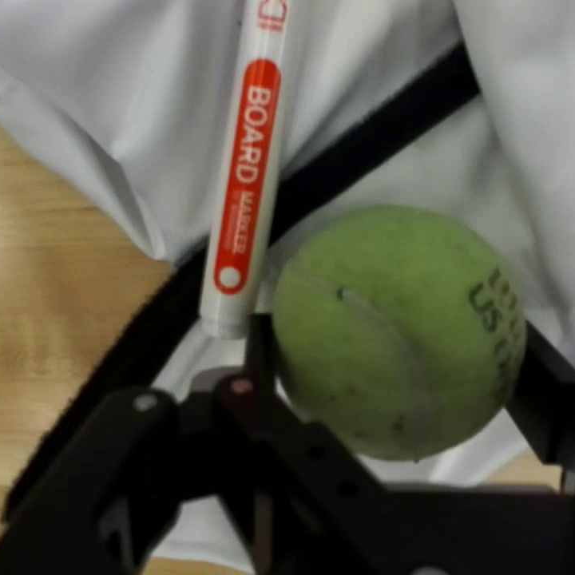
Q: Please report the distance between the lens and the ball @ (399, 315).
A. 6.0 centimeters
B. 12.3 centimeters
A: B
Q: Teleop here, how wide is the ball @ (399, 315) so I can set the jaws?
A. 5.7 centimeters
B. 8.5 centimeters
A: A
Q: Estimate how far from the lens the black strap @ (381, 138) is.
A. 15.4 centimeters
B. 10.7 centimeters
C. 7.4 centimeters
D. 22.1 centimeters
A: A
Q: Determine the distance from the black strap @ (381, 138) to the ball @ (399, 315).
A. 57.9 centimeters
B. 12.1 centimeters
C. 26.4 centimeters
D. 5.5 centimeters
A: D
